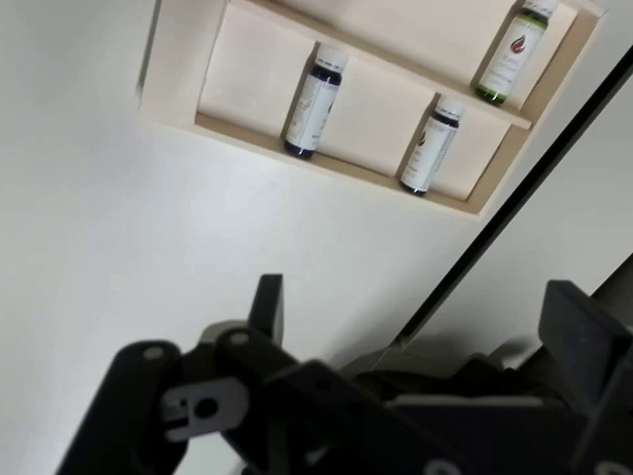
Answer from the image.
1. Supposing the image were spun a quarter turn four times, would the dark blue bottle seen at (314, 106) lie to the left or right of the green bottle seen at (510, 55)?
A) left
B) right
A
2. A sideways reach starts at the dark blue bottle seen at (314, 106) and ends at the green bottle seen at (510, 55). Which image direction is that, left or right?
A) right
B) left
A
